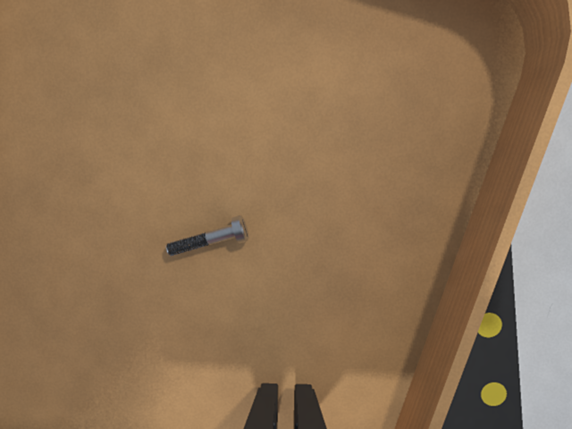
Must the jaws be moved left so they line up with the bolt?

yes

Must the jaws be moved left so they line up with pixel (568, 136)?

no

Must the jaws be moved left so they line up with the tray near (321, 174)?

no

